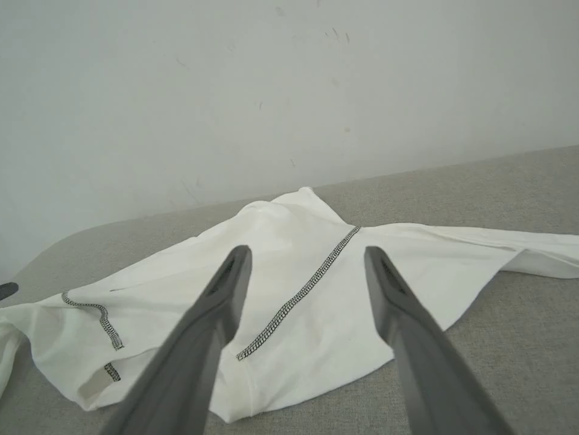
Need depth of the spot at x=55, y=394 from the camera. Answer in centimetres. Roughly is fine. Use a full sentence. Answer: The z-distance from the camera to the spot at x=55, y=394 is 28 cm.
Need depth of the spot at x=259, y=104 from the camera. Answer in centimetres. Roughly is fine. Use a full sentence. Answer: The z-distance from the camera to the spot at x=259, y=104 is 56 cm.
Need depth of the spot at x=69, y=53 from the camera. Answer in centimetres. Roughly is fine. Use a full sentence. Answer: The z-distance from the camera to the spot at x=69, y=53 is 57 cm.
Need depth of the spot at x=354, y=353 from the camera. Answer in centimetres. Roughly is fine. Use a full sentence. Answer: The z-distance from the camera to the spot at x=354, y=353 is 22 cm.
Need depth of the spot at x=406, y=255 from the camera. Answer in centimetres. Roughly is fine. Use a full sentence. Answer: The z-distance from the camera to the spot at x=406, y=255 is 28 cm.
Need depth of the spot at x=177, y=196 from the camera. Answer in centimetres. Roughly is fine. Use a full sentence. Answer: The z-distance from the camera to the spot at x=177, y=196 is 73 cm.
